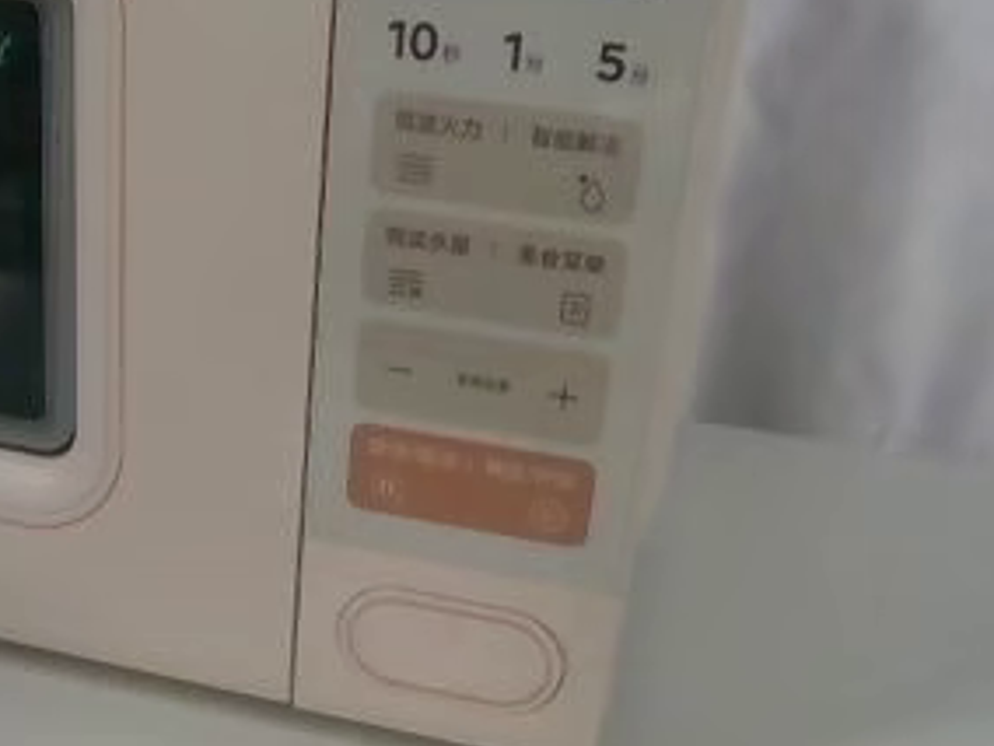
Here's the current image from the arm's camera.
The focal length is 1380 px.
Operator: Give me a length estimate for the button at pixel [467, 649]. Round it.
Robot: Best guess, 6 cm.
